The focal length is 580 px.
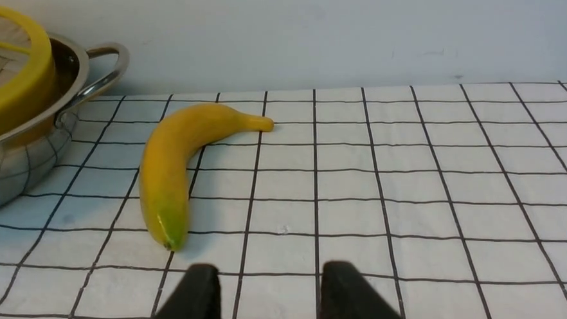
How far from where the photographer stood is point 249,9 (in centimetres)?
53.5

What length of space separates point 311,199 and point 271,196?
0.097 feet

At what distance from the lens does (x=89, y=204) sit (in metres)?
0.427

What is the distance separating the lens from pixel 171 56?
1.853 feet

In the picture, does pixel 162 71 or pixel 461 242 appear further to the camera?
pixel 162 71

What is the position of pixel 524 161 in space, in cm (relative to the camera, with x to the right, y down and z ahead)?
(18.4, 0.1, 46.1)

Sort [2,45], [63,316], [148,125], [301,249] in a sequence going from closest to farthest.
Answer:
[63,316], [301,249], [2,45], [148,125]

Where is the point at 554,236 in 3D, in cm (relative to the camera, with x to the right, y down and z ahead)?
(17.3, 4.9, 38.6)

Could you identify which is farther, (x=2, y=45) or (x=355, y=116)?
(x=355, y=116)

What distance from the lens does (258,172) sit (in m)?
0.457

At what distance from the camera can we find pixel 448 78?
576mm

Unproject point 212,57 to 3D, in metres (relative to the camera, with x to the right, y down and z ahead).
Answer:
(-0.069, -0.099, 0.564)

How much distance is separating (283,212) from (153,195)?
0.303 feet

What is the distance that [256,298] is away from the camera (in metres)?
0.345

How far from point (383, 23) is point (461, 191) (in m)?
0.189

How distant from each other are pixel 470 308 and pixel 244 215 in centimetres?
15.9

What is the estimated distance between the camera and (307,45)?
1.822ft

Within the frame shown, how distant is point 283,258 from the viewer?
37.3 centimetres

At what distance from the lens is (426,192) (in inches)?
16.93

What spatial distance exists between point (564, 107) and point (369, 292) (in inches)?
19.42

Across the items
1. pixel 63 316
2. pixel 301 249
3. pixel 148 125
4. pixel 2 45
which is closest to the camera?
pixel 63 316

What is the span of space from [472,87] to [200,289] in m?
0.515

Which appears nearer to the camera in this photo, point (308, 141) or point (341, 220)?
point (341, 220)
